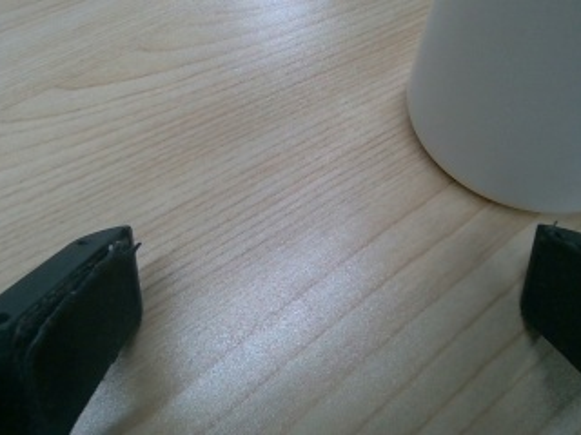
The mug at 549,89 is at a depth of 83 millimeters.
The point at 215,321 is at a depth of 100 millimeters.
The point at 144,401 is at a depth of 91 millimeters.
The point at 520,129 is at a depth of 93 millimeters.
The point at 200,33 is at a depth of 143 millimeters.
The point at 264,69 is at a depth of 136 millimeters.
